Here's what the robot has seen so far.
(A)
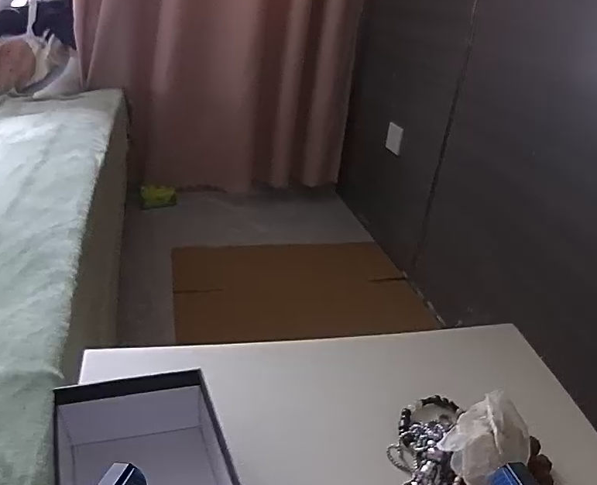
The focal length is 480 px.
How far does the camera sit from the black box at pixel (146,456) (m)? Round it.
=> 0.29 meters
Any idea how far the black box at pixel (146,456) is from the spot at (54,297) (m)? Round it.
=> 0.24 meters
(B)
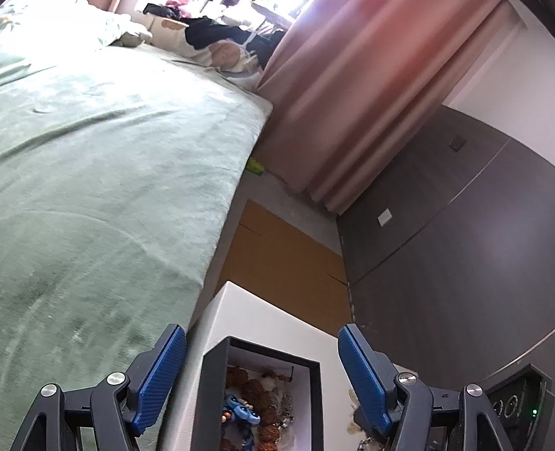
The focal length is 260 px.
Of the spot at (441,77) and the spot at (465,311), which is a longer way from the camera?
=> the spot at (441,77)
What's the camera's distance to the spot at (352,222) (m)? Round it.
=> 1.57 meters
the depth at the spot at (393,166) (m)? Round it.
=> 1.45 meters
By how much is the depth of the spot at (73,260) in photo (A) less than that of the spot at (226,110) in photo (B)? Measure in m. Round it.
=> 0.28 meters
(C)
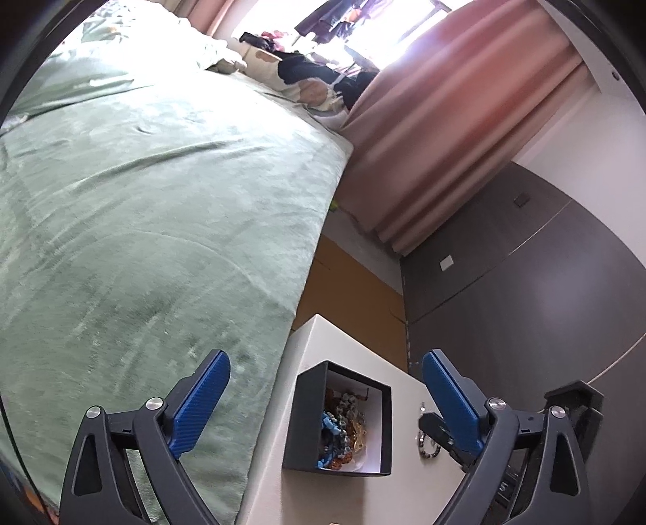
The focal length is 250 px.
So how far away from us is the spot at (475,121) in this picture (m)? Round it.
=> 1.01 meters
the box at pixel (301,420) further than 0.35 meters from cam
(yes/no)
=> no
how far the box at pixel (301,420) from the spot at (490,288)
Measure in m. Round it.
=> 1.06 meters
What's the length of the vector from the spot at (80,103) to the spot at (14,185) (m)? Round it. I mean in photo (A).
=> 0.62 meters
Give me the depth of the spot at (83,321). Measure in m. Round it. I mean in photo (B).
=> 0.16 meters
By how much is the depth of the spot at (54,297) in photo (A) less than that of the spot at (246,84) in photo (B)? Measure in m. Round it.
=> 0.79 meters
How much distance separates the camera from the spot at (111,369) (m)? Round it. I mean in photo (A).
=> 0.36 meters
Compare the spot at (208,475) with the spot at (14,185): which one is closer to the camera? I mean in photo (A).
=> the spot at (208,475)
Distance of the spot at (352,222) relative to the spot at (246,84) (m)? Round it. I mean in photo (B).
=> 1.03 meters
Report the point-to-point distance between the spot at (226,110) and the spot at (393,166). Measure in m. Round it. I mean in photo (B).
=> 1.11 meters
